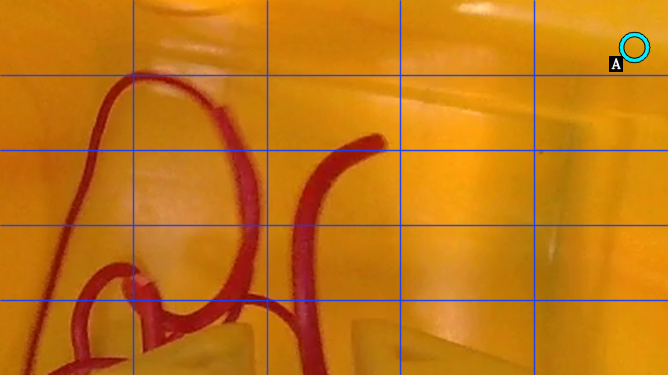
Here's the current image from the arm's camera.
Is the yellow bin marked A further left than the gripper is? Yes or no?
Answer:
No
